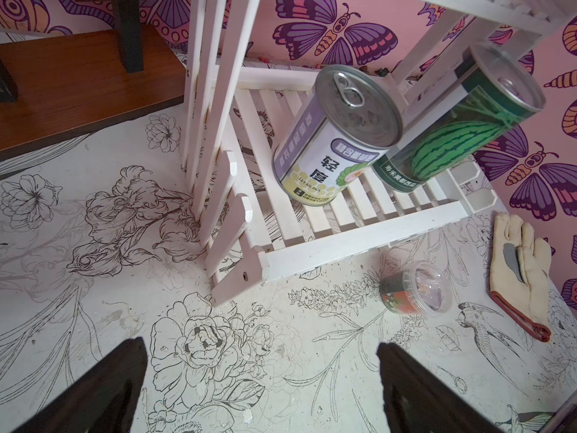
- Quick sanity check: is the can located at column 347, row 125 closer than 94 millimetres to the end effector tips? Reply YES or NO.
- NO.
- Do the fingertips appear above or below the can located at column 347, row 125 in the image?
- Below.
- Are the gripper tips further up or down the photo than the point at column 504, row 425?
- Up.
